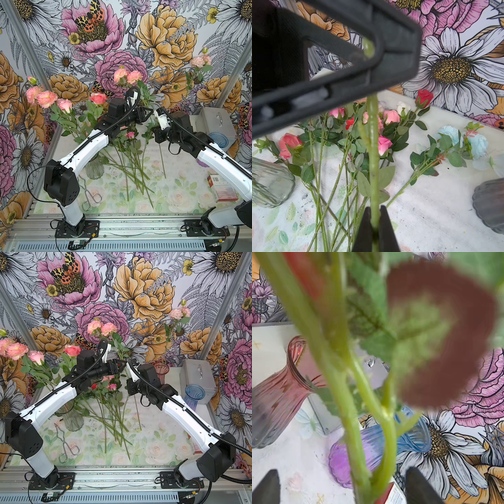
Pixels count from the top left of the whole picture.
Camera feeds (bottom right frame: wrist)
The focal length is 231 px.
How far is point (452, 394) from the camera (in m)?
0.091
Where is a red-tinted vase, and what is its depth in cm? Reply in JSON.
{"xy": [269, 409], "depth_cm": 38.5}
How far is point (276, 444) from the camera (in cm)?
48.3
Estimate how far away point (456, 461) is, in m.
0.643
